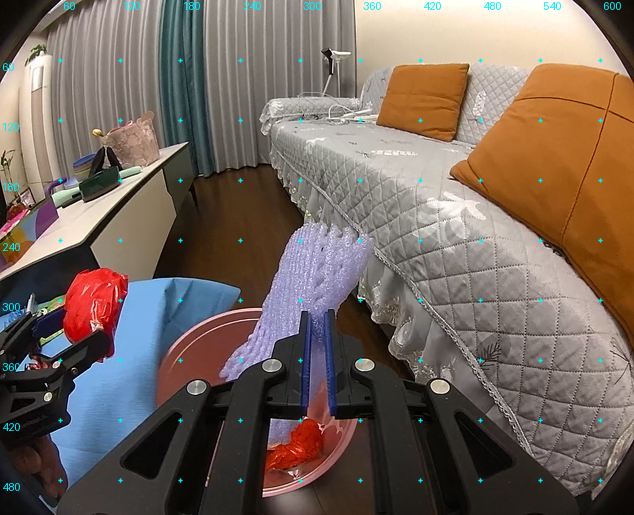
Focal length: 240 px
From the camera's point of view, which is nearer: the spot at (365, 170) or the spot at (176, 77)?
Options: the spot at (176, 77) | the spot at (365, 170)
the spot at (365, 170)

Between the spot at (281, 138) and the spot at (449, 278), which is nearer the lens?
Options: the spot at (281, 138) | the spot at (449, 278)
the spot at (449, 278)

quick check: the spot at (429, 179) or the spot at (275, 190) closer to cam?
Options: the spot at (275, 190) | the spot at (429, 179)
the spot at (429, 179)

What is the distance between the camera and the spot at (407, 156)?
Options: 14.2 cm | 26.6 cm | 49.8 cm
49.8 cm

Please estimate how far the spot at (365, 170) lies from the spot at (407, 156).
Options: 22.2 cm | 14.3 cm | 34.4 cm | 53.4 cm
14.3 cm

